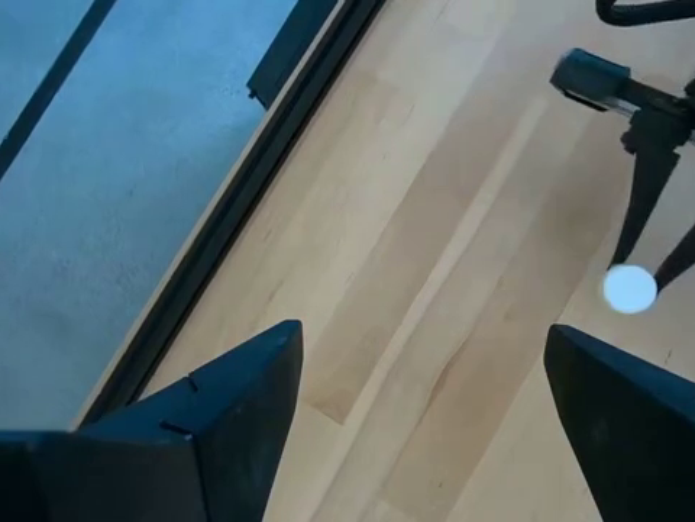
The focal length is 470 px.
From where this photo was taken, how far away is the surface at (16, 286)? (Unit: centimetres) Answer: 139.7 centimetres
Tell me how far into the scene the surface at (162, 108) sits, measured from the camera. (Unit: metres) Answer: 1.407 metres
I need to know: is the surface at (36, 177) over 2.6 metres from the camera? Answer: No
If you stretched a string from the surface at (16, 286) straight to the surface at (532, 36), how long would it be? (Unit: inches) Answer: 59.9 inches
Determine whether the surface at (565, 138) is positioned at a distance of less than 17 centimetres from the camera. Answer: No
